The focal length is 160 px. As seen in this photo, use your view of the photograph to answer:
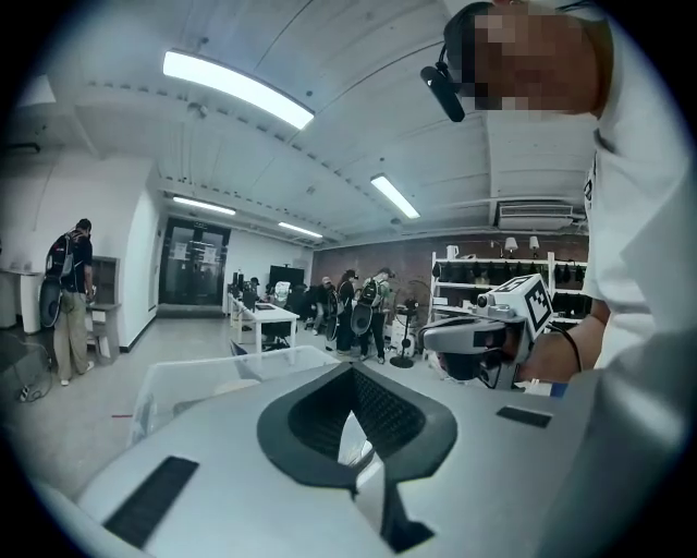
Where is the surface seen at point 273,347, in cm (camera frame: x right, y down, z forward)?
(-121.6, 111.8, 247.3)

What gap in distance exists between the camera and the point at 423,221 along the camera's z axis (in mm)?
3574

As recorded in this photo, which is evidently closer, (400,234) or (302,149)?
(302,149)

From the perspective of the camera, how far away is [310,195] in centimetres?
291.6

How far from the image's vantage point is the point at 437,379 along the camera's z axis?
81.55 inches

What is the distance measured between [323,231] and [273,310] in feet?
9.557

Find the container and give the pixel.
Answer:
(207, 384)

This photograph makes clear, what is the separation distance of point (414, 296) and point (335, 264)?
2704 mm

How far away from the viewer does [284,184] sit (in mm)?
2554

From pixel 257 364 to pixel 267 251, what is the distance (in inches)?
206.43

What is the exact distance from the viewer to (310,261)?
6.152m

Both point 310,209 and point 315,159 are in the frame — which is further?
point 310,209

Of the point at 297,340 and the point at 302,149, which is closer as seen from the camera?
the point at 302,149

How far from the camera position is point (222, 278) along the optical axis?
4.205m

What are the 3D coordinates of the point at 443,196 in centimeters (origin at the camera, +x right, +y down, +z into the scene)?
(167.0, -144.2, 243.7)

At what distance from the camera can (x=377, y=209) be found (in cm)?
309.2

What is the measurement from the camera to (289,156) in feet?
5.914

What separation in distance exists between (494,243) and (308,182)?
135.16 inches
